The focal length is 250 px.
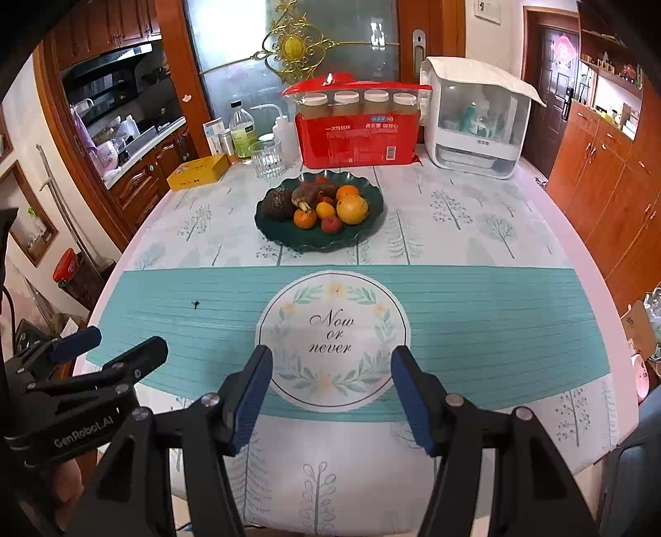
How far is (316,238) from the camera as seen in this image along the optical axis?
0.420 m

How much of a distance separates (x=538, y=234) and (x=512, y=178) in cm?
24.3

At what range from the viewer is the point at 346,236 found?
0.406 m

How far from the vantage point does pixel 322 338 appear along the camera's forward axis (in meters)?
0.321

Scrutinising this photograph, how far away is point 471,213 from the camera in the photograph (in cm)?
44.6

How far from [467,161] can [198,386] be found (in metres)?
0.736

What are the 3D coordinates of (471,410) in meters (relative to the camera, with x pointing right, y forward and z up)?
(0.047, 0.068, -0.043)

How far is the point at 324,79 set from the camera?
417 millimetres

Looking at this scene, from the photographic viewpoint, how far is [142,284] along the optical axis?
410 millimetres

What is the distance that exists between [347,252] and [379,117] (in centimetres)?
33.0

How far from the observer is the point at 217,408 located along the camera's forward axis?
0.235 feet

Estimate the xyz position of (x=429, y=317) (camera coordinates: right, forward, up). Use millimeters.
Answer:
(134, 323, -45)

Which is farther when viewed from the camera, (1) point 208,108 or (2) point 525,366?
(1) point 208,108

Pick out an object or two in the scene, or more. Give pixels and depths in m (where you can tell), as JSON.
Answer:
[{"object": "dark avocado", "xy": [277, 203], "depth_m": 0.426}, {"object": "white appliance", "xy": [475, 120], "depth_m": 0.436}, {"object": "large yellow-orange fruit", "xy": [352, 209], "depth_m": 0.404}, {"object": "glass", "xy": [267, 159]}, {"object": "yellow box", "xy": [198, 172], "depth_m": 0.591}, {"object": "dark green scalloped plate", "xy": [353, 231], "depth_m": 0.421}]

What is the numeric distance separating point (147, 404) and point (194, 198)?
518mm

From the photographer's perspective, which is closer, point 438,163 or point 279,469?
point 279,469

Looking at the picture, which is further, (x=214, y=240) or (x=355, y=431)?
(x=214, y=240)

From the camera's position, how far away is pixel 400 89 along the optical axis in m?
0.420
